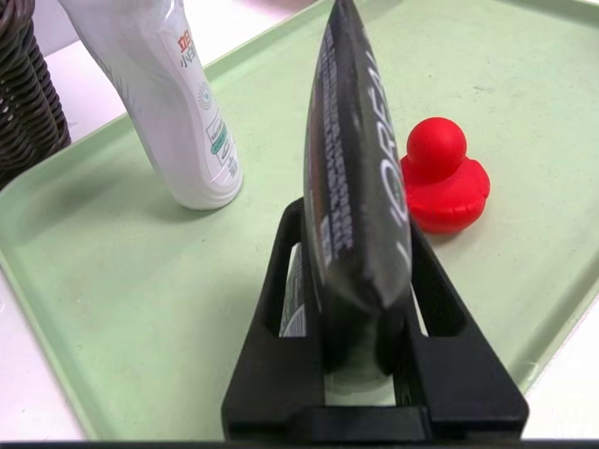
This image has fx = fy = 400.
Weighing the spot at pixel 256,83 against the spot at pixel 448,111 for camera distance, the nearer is the spot at pixel 448,111.
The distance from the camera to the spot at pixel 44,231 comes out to 23 cm.
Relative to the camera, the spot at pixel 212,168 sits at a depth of 20 cm.
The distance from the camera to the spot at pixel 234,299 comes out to 19 cm.
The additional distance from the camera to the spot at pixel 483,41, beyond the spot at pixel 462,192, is 10 cm.
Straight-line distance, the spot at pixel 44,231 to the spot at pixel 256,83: 16 cm.
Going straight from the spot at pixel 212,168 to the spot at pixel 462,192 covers 12 cm.
